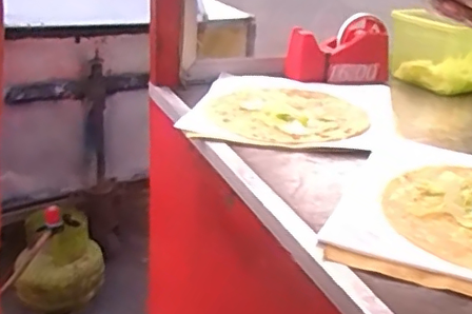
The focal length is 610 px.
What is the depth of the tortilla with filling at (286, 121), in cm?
76.2
